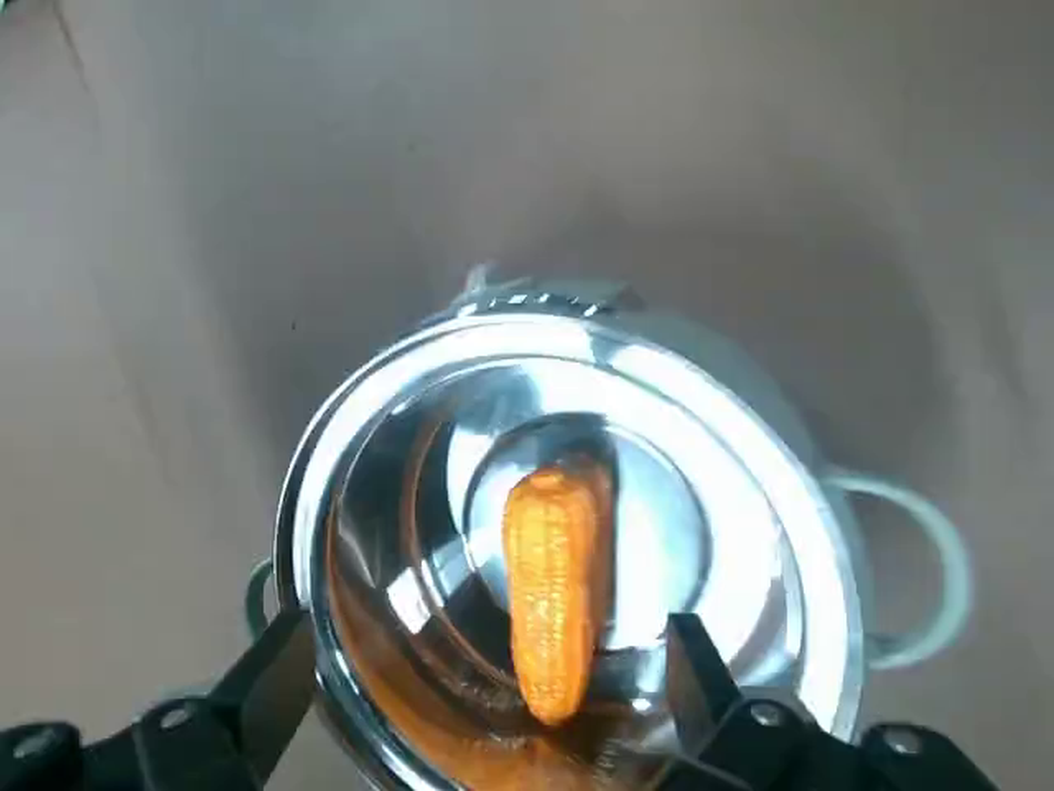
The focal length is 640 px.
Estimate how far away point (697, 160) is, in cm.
33.1
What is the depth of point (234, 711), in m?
0.106
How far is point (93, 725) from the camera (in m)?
0.546
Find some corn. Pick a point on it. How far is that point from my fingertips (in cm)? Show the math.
Where the fingertips would meet: at (494, 621), depth ~ 15.6 cm
Corn: at (550, 587), depth ~ 29.4 cm
Forward = object depth - fingertip depth = 29.4 - 15.6 = 13.8 cm
Right of the fingertips ~ 1.9 cm
Down from the fingertips ~ 3.3 cm
Distance = sqrt(forward**2 + right**2 + down**2) = sqrt(13.8**2 + 1.9**2 + 3.3**2) = 14.3 cm
